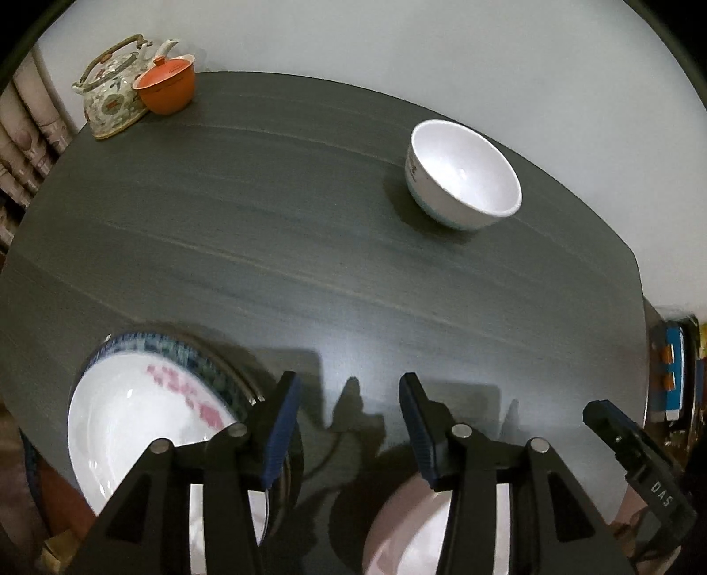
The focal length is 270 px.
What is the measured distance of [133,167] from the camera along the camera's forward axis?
194mm

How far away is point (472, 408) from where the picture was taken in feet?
0.60

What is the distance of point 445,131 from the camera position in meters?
0.20

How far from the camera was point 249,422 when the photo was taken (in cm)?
7.9

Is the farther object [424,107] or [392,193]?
[424,107]

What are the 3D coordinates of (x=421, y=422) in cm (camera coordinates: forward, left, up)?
(7.9, -2.3, -3.8)

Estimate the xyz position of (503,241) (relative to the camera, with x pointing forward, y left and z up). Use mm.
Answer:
(238, -154, 60)

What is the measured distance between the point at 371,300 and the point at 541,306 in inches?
6.98

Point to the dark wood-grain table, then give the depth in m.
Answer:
(265, 247), 0.193 m

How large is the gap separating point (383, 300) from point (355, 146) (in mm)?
160

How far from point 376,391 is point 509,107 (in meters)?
0.37

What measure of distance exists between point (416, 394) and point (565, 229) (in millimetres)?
348

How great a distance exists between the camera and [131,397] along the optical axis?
12.9 cm

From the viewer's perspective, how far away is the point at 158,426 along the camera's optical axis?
13.2 cm

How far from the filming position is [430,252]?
0.22 meters

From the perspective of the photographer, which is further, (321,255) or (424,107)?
(424,107)

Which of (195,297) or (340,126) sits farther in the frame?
(340,126)

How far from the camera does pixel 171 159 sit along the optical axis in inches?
8.01
